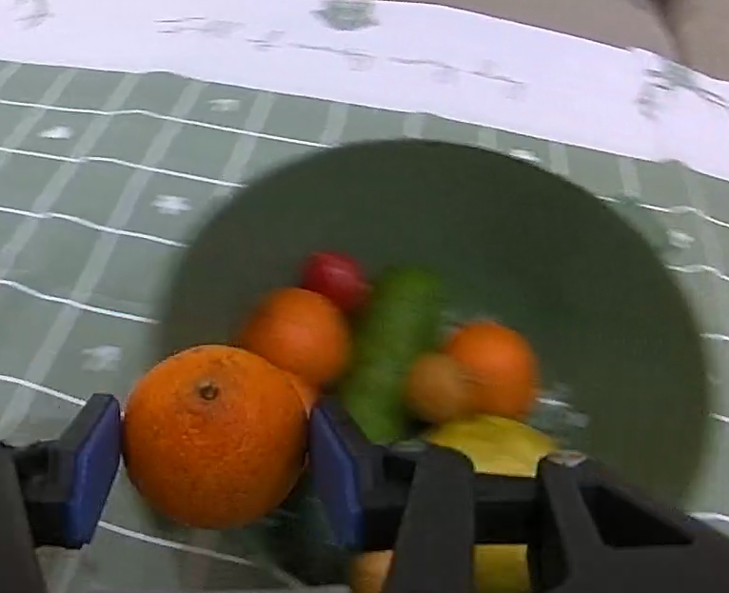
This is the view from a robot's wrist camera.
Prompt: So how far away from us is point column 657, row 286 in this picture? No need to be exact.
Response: 267mm, roughly.

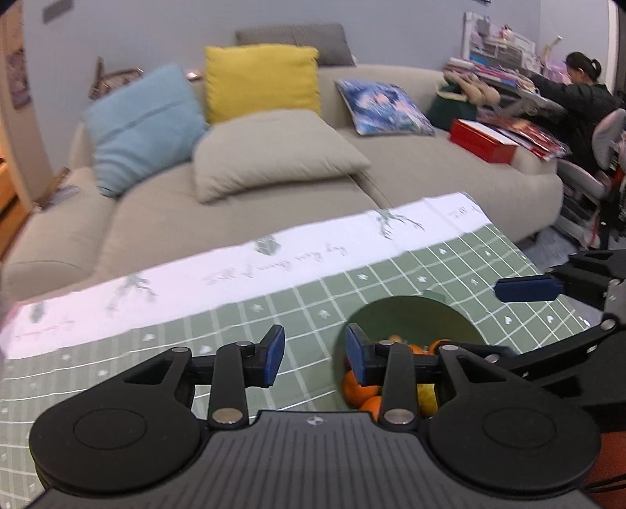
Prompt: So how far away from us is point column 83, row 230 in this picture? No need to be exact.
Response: 605mm, roughly.

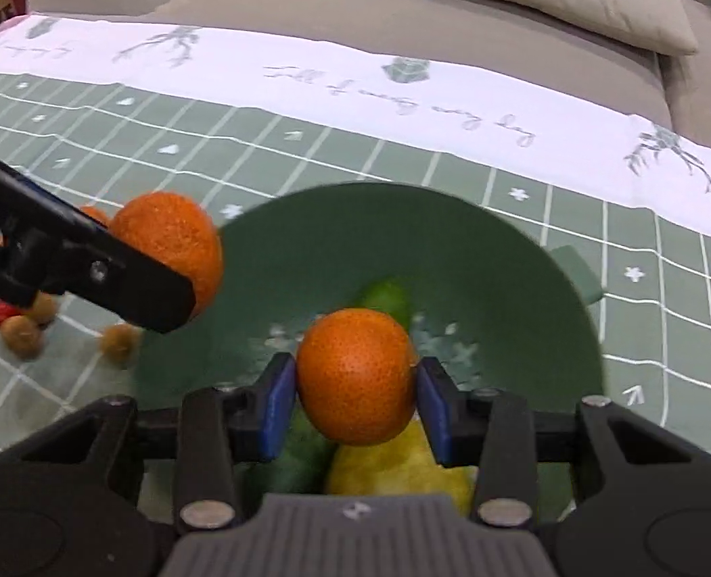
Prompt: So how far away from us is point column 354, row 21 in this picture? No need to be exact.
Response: 548mm, roughly.

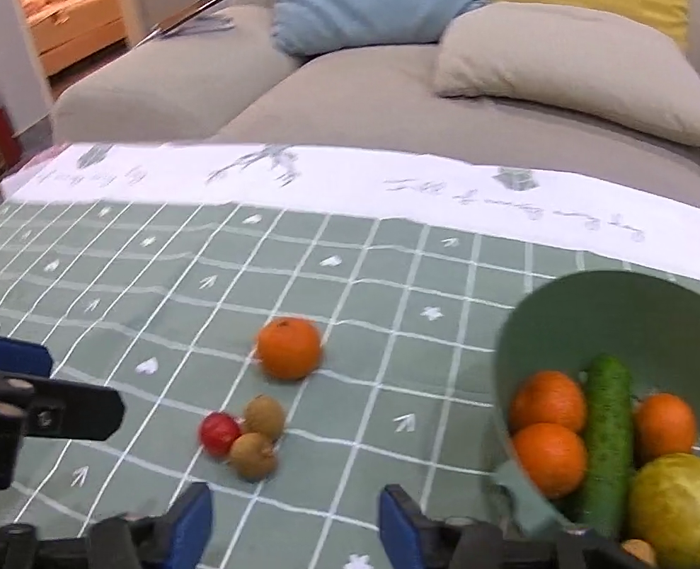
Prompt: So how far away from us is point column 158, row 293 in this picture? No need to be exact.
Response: 430mm, roughly.

